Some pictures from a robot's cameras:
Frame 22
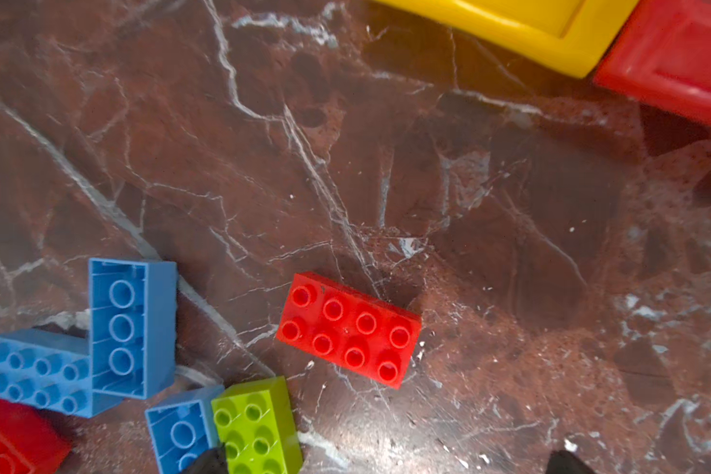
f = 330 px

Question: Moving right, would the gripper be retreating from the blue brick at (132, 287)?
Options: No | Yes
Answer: Yes

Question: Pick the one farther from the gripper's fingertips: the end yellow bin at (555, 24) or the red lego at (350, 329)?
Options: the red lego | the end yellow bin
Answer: the end yellow bin

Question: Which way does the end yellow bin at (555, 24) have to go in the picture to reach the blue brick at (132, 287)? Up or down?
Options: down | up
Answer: down

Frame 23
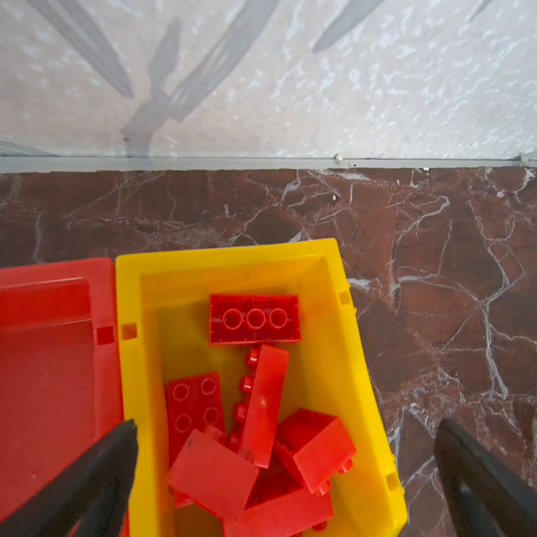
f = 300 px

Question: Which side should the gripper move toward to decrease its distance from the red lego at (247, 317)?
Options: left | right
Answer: left

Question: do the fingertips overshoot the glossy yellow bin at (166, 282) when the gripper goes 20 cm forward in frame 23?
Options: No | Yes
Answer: Yes

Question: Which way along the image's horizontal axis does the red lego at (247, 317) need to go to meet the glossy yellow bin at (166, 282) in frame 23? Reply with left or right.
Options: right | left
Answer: left

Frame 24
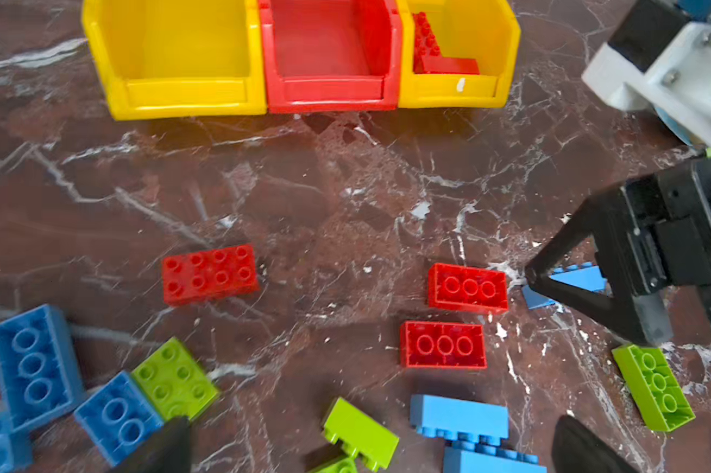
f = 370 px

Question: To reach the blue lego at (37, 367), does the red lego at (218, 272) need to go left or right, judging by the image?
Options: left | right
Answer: left

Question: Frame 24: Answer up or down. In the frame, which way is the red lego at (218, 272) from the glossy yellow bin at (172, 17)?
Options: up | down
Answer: down

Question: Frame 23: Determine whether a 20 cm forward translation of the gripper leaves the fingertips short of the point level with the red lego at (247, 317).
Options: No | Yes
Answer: No

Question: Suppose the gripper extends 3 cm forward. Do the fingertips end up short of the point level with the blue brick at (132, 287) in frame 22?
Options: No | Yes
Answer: Yes

